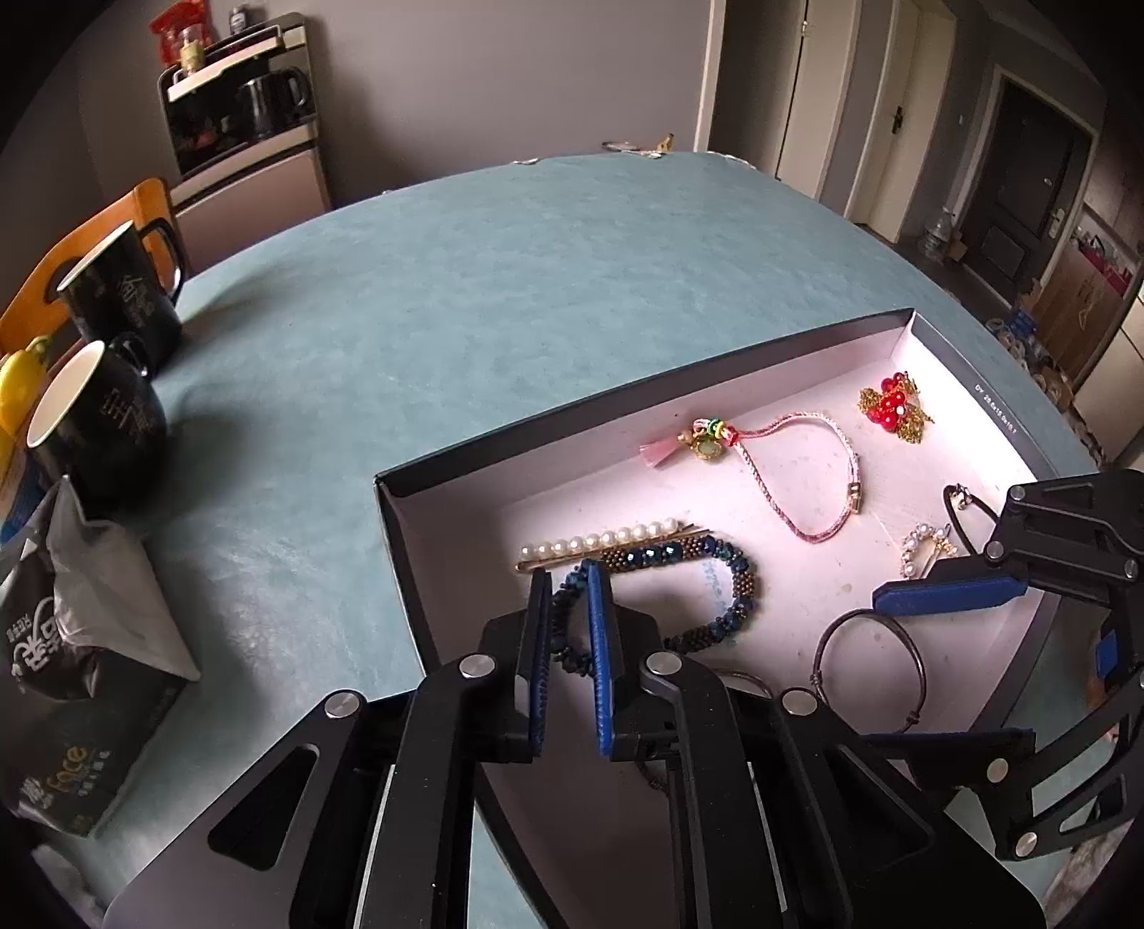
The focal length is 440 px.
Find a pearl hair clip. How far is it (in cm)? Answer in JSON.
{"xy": [565, 549], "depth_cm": 14.8}
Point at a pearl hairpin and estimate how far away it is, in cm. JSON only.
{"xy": [923, 530], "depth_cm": 14.7}
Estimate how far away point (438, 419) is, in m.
0.187
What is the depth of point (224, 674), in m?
0.116
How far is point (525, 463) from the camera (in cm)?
14.5
